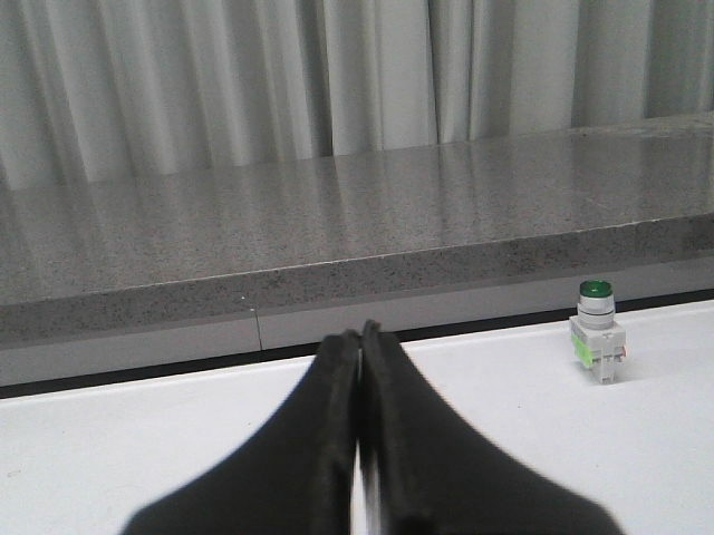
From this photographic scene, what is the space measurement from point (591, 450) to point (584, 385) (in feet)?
0.263

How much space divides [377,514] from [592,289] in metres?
0.404

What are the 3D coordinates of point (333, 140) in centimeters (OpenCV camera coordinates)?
(-5.1, -20.9, 111.9)

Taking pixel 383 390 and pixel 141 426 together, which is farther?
pixel 141 426

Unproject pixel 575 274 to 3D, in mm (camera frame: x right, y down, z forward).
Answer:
(217, 32, 548)

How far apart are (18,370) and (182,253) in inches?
7.35

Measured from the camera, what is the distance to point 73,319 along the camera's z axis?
515 millimetres

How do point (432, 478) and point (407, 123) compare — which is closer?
point (432, 478)

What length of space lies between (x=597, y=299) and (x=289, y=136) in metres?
0.813

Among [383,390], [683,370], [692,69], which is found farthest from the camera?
[692,69]

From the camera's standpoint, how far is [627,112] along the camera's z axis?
117.8cm

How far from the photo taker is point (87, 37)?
1035 mm

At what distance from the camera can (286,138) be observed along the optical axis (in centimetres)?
112.9

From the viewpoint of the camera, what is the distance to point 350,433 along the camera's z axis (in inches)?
3.61

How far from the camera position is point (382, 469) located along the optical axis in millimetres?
80

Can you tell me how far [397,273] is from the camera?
20.77 inches

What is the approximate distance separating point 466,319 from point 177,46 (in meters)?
0.824

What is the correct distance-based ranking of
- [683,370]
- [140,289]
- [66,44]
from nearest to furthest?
[683,370] < [140,289] < [66,44]

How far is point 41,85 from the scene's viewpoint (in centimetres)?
106.3

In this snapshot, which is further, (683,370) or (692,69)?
(692,69)

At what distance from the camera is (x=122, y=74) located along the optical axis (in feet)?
3.519

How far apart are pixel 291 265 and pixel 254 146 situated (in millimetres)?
656

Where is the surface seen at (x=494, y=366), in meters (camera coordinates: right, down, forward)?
(0.123, 0.111, 0.494)
